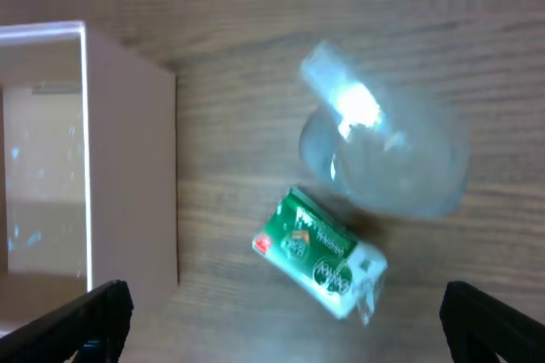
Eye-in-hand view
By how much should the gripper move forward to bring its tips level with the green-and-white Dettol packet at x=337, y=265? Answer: 0.112 m
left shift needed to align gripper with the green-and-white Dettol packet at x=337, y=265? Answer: no
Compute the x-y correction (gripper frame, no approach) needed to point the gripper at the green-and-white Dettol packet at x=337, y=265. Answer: right 0.038 m; down 0.079 m
